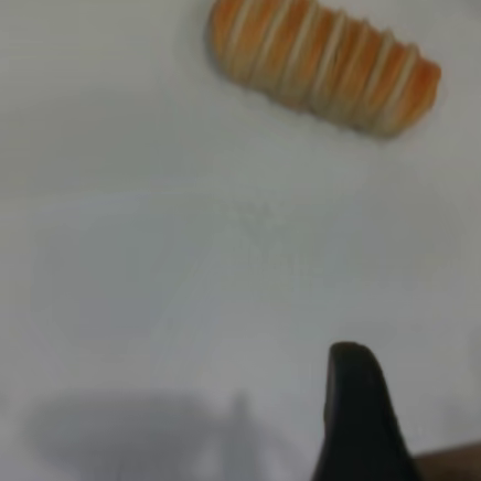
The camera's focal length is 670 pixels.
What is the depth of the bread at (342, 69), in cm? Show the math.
True size ≈ 13.3 cm
Opposite edges: (211, 12), (429, 107)
Apparent size = √((429 - 211)² + (107 - 12)²) = 238 px
Depth = focal length × true size / apparent size = 670 × 13.3 / 238 = 37.4 cm
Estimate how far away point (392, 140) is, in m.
0.404
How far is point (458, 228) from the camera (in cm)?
39.2
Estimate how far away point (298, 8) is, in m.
0.373
